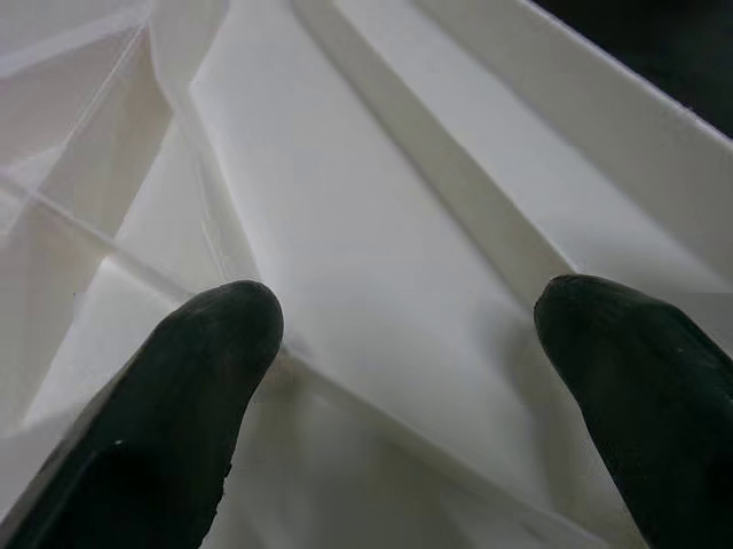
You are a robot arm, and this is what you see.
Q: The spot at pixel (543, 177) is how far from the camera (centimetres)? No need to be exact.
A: 13 centimetres from the camera.
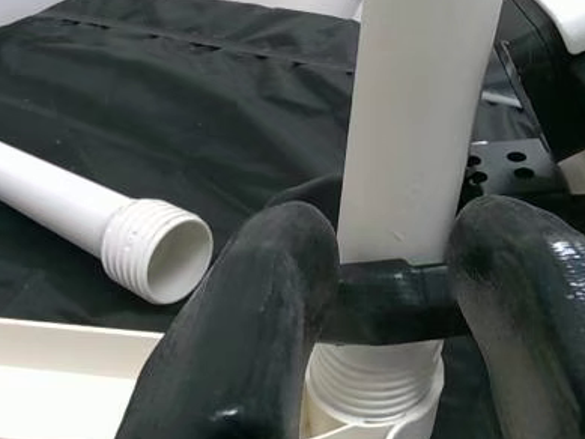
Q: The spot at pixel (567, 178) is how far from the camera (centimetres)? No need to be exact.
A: 19 centimetres from the camera.
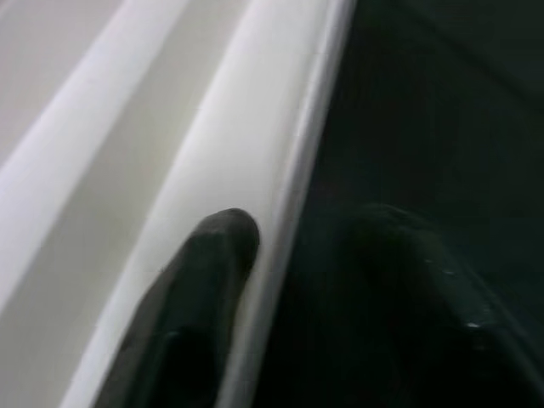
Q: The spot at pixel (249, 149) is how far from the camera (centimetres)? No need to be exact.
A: 13 centimetres from the camera.
